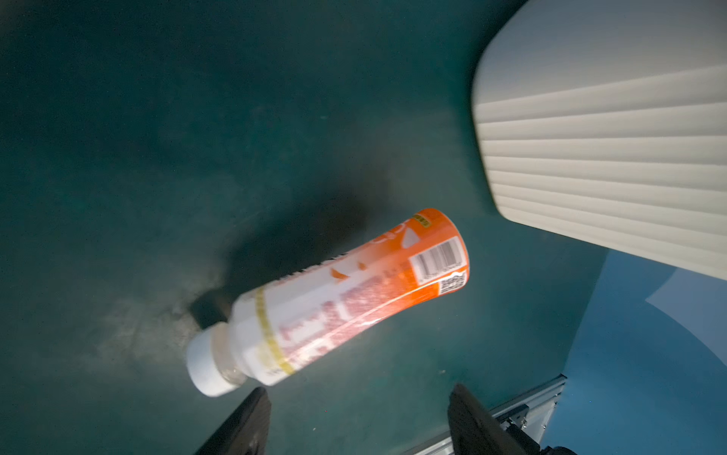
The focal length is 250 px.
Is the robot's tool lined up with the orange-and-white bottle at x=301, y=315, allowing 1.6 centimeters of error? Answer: No
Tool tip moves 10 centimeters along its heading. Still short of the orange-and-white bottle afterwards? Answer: No
